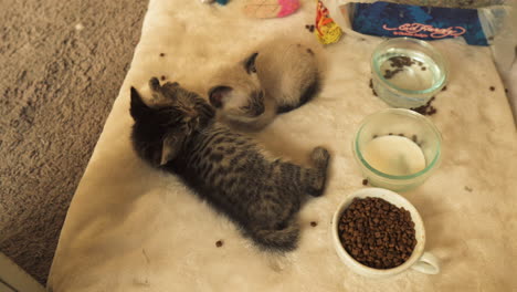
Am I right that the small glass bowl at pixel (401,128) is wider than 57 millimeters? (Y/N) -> Y.
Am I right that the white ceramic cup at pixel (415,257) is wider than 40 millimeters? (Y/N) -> Y.
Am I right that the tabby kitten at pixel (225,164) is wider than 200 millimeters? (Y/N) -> N.
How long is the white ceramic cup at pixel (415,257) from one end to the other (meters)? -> 0.122
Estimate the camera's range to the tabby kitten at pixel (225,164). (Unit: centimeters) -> 57.0
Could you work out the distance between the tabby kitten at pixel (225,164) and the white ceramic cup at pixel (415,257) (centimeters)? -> 22.5
